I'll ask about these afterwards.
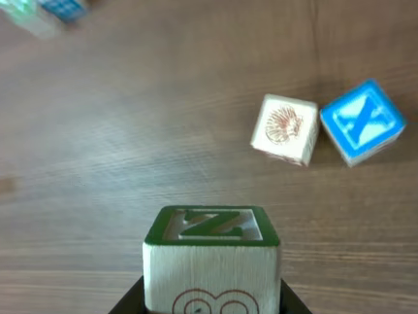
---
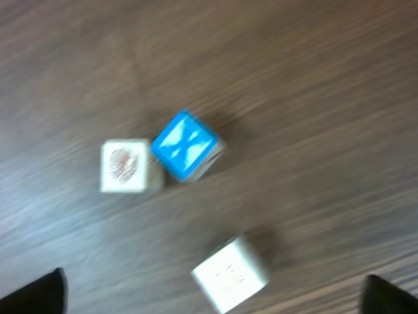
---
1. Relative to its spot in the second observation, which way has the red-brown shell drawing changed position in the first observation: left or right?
right
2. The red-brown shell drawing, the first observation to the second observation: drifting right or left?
left
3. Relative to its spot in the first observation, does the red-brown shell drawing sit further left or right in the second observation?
left
